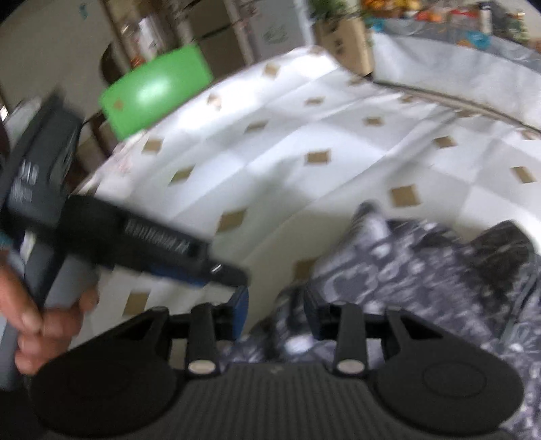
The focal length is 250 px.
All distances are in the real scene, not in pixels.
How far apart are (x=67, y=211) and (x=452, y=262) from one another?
0.29 meters

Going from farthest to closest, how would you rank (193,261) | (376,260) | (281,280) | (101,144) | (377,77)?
(101,144) → (377,77) → (281,280) → (376,260) → (193,261)

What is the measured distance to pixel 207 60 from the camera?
1804 mm

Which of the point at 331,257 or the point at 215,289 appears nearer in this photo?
the point at 331,257

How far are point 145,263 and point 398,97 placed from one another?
2.340 ft

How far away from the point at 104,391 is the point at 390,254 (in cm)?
20.4

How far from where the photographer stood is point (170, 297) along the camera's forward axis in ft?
0.94

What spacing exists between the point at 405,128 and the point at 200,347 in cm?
54.5

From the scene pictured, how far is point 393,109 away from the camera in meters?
0.51

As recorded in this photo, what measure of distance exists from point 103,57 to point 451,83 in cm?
211.7

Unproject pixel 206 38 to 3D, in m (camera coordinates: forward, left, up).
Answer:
(1.619, 0.588, 1.668)

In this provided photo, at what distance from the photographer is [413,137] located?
42.0 cm

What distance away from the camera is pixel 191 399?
0.04m

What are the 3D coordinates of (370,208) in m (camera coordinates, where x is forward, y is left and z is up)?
(0.210, -0.083, 0.023)

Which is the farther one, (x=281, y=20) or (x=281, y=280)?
(x=281, y=20)

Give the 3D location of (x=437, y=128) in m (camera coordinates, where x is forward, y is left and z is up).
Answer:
(0.417, -0.339, 0.223)

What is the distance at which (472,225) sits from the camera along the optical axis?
9.98 inches

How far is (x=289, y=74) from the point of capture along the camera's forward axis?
2.010 feet

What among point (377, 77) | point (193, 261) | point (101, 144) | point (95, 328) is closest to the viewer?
point (193, 261)

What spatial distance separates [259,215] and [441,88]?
1309 mm

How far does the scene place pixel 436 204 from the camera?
0.968 ft

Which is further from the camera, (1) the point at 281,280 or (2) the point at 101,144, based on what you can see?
(2) the point at 101,144

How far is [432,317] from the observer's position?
6.51 inches
